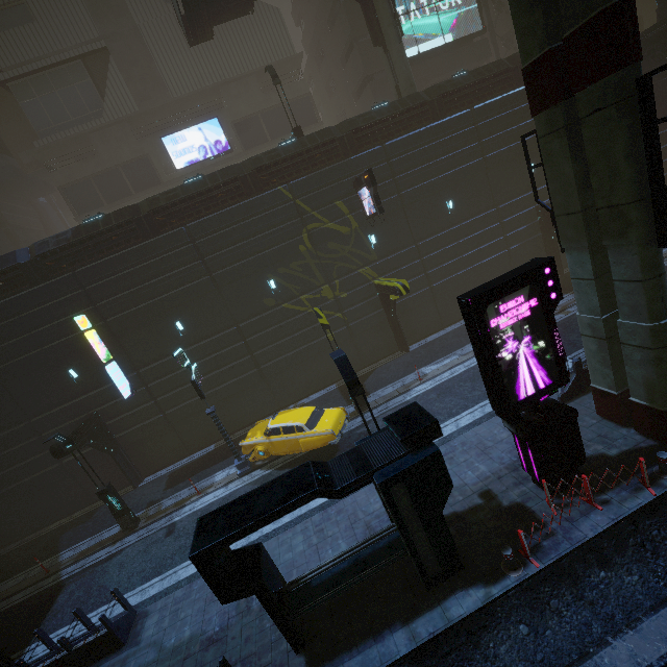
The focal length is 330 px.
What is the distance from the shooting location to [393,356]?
21.4 meters

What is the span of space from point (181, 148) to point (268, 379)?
23.6 m

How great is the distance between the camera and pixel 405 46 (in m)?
28.1

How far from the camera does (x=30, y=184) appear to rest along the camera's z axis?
107 ft

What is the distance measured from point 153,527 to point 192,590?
5284 mm

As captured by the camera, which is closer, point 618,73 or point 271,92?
point 618,73

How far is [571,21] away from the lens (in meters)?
6.69

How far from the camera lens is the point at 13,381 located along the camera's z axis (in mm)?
17500

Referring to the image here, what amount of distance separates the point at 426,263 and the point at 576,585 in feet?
55.7

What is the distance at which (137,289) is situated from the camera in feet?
58.3

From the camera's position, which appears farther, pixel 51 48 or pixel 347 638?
pixel 51 48

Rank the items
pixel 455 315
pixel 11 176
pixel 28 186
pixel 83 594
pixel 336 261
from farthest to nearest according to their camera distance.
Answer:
pixel 28 186, pixel 11 176, pixel 455 315, pixel 336 261, pixel 83 594

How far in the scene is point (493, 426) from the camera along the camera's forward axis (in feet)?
40.0

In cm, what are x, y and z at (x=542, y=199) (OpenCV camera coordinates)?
(1382, -886, 2206)

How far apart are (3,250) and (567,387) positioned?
1648 inches

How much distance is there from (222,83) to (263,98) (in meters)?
3.57

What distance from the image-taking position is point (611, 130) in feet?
22.6

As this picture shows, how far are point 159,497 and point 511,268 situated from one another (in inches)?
998

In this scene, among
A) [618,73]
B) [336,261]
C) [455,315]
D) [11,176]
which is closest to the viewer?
[618,73]

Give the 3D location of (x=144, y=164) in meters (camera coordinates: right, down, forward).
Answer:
(-16.90, -15.13, 29.80)

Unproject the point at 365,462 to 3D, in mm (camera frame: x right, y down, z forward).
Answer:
(738, 2988, 7742)

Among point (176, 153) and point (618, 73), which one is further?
point (176, 153)

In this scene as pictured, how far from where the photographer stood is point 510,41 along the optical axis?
30.8m
